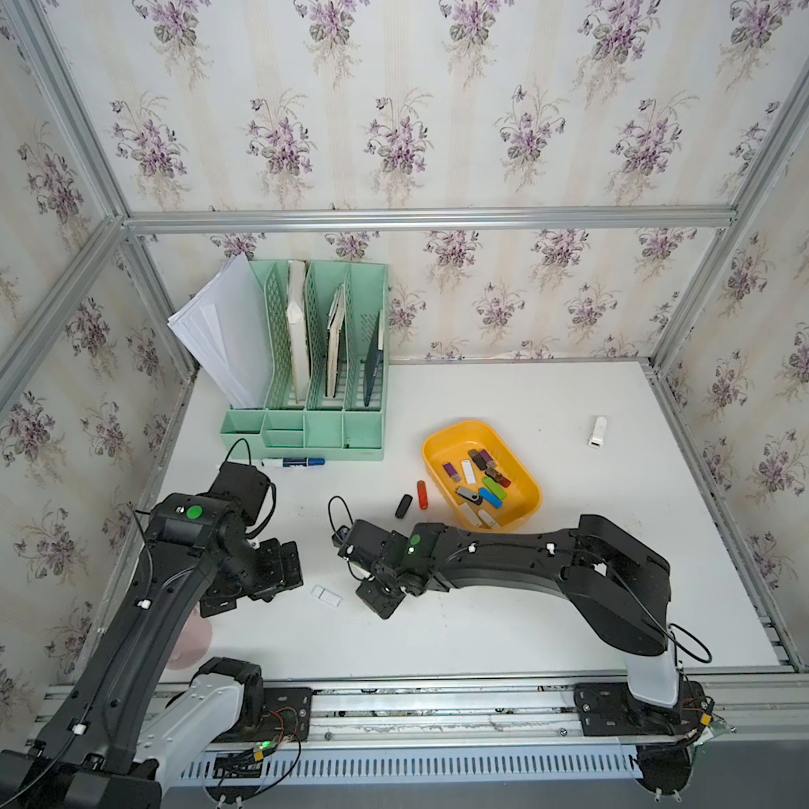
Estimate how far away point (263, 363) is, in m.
1.09
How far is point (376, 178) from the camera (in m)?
0.94
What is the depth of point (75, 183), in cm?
84.9
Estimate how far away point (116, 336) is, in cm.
97.3
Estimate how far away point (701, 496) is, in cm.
101.6
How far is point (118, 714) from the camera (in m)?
0.40
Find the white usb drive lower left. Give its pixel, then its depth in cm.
(330, 598), 86.0 cm
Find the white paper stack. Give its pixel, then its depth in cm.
(224, 325), 97.2 cm
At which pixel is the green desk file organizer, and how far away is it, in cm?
(326, 383), 112.6 cm
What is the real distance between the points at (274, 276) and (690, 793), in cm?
112.8
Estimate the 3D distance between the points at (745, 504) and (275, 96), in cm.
115.8
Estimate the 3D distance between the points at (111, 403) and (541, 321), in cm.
95.5
